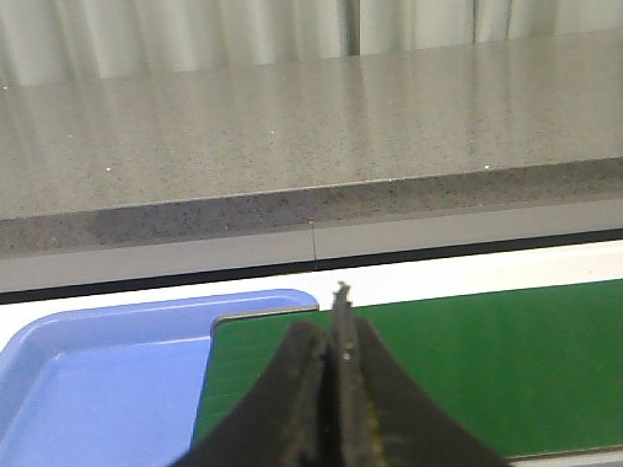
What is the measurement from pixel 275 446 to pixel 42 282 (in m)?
0.62

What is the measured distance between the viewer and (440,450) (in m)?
0.07

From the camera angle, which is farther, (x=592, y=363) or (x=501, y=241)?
(x=501, y=241)

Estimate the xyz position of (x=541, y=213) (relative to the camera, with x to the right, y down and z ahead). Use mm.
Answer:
(237, -21, 620)

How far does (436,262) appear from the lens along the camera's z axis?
628 mm

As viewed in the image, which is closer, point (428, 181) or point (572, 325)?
point (572, 325)

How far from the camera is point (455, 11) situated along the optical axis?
1055 millimetres

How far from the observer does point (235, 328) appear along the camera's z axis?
0.43 metres

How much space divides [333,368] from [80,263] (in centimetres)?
57.6

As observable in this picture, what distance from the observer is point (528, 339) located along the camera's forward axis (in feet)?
1.29

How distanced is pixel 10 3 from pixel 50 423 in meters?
0.83

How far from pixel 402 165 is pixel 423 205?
0.05 metres

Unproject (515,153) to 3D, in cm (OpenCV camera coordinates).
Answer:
(20.7, -8.2, 61.0)

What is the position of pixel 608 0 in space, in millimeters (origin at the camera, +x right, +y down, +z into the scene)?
(557, -436, 1123)

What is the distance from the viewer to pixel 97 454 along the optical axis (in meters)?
0.43

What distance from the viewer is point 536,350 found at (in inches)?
15.09

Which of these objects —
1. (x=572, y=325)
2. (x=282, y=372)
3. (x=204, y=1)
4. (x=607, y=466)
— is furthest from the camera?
(x=204, y=1)

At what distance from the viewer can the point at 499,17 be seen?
1095 millimetres

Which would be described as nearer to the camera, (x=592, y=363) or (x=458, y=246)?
(x=592, y=363)

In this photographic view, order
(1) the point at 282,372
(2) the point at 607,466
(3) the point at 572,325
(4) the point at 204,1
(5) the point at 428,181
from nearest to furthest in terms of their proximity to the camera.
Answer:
(1) the point at 282,372 < (2) the point at 607,466 < (3) the point at 572,325 < (5) the point at 428,181 < (4) the point at 204,1

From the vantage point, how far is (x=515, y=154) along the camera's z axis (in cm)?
61.0

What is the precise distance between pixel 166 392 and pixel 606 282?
0.34 m

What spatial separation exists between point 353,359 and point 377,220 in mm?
524
